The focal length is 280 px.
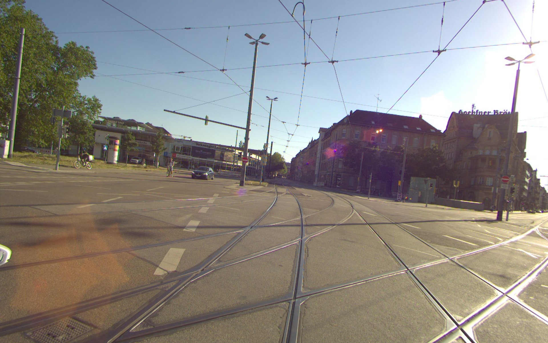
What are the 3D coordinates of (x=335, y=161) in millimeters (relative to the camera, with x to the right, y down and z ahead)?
(14853, -4190, 69627)

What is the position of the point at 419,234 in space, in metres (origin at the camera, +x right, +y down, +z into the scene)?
(5.35, 1.98, 10.44)

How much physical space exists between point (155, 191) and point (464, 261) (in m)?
12.1

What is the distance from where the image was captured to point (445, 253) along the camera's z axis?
743 centimetres

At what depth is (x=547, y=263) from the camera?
7962mm

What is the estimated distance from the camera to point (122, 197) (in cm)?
1024

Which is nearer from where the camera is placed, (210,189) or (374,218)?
(374,218)

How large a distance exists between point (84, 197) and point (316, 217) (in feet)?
27.0

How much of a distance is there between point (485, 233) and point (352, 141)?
183 ft

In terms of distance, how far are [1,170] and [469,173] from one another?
87.3 m

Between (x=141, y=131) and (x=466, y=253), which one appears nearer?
(x=466, y=253)

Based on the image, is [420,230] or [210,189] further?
[210,189]

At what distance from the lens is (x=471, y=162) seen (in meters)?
73.3

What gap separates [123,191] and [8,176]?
5.32m

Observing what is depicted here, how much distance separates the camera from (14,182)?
33.9ft

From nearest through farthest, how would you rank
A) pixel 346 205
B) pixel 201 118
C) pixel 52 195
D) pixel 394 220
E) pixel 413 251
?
pixel 413 251 < pixel 52 195 < pixel 394 220 < pixel 346 205 < pixel 201 118

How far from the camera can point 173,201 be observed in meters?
11.1

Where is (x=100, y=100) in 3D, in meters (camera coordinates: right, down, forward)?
(-28.58, -12.43, 46.21)

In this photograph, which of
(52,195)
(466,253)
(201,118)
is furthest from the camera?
(201,118)

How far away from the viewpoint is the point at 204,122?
1067 inches

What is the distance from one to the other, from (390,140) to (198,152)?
48.3 m

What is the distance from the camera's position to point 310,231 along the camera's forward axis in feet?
27.0

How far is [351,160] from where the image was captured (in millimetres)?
57990
